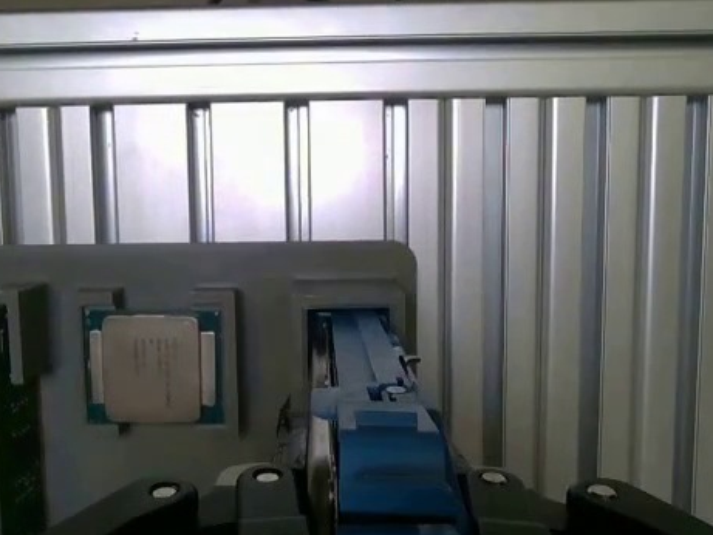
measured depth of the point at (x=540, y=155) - 0.253 metres.
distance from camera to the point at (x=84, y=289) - 0.232 metres.
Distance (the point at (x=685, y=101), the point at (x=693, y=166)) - 0.027 metres.
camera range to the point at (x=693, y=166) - 0.258 metres.
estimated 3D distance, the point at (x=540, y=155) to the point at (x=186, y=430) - 0.181 metres.
